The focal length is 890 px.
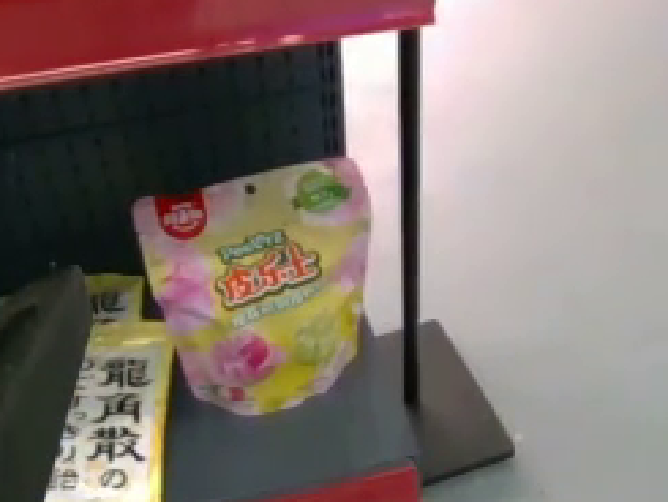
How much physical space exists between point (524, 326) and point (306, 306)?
33.67 inches

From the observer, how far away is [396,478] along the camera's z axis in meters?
0.702

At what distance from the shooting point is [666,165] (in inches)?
70.80

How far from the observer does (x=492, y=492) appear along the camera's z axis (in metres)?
1.245

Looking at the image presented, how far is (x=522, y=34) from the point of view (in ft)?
7.054

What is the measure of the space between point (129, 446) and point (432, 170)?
1183 mm

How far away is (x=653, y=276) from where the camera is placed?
1.572m

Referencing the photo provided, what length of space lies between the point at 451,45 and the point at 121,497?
165.1 centimetres

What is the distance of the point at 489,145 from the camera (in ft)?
6.068

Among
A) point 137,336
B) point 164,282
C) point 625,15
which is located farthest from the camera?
point 625,15

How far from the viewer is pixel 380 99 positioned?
2.013m

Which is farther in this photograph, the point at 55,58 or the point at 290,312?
the point at 290,312

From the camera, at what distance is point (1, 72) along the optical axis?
408mm

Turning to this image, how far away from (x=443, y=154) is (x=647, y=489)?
0.820 m

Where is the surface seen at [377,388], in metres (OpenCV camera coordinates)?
(0.040, 0.120, 0.769)

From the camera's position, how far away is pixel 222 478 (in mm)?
702

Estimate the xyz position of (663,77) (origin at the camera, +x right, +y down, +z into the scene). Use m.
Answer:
(0.733, -0.377, 2.013)

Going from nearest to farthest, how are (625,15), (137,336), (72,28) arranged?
1. (72,28)
2. (137,336)
3. (625,15)

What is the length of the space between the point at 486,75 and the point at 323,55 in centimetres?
128.3

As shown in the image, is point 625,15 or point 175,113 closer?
point 175,113

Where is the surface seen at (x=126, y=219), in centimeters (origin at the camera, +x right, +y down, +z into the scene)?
(-19.3, -2.7, 86.9)

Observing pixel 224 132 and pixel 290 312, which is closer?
pixel 290 312

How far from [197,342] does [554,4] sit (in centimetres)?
180.5
